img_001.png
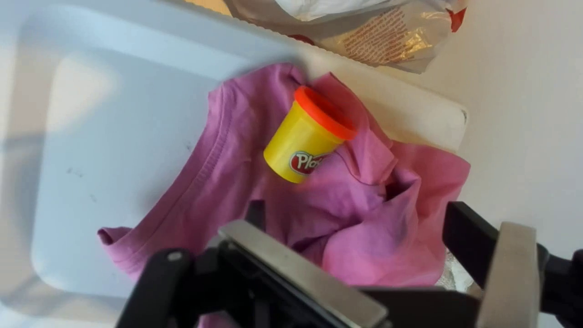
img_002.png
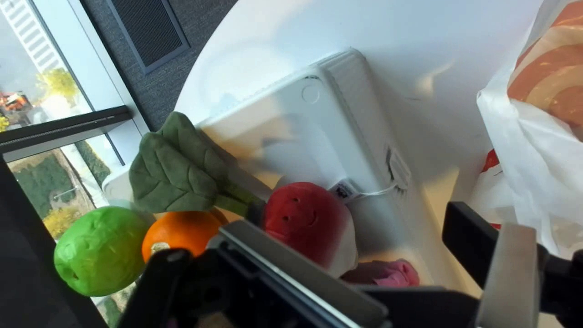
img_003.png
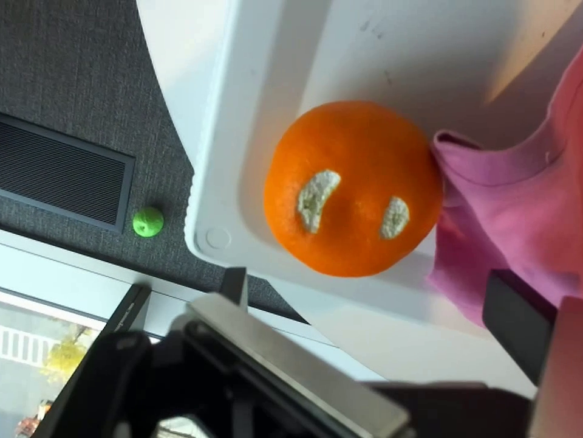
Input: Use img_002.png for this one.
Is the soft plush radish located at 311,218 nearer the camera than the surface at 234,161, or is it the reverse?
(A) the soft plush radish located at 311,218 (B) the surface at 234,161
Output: (A) the soft plush radish located at 311,218
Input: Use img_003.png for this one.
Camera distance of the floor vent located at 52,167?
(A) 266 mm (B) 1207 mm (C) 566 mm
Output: (B) 1207 mm
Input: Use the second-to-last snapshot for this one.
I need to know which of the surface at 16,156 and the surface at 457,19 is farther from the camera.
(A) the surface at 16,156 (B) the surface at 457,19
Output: (A) the surface at 16,156
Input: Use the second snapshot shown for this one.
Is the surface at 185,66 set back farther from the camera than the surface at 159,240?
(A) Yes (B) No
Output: (A) Yes
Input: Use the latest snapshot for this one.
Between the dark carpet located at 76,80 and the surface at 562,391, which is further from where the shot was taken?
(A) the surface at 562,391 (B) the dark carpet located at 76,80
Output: (B) the dark carpet located at 76,80
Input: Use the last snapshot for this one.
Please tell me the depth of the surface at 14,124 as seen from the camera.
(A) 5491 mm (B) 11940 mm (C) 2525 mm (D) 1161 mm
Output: (D) 1161 mm
